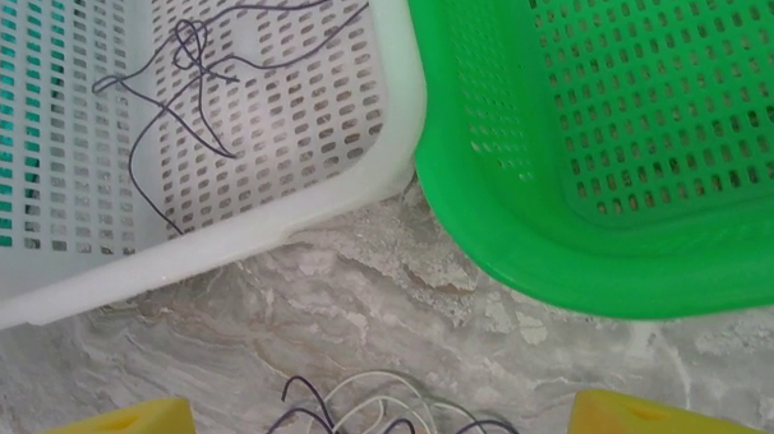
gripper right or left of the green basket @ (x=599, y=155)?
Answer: left
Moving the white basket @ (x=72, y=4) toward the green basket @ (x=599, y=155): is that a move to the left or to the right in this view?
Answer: right
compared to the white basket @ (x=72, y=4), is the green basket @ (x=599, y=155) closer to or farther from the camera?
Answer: closer
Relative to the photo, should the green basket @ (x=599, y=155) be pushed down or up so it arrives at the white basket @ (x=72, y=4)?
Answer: up
